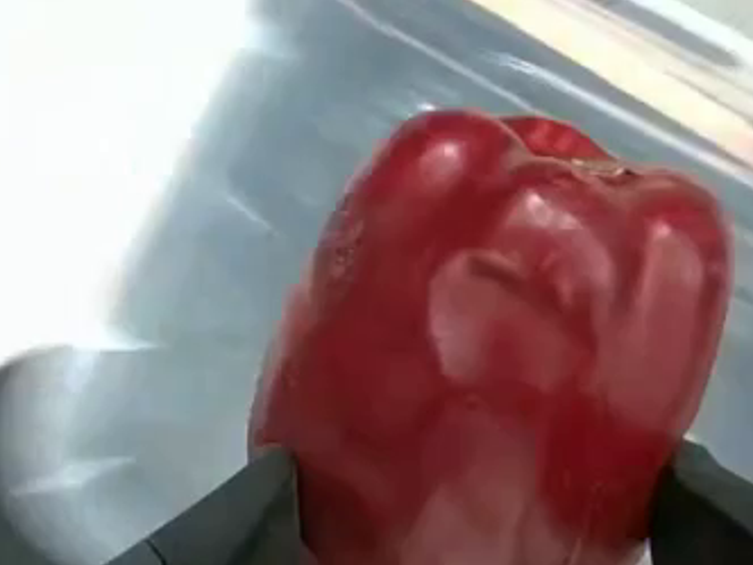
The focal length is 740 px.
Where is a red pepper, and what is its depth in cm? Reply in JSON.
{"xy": [493, 377], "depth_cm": 9.0}
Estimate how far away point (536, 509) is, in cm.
9.5
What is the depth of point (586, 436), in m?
0.093
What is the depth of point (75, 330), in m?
0.322
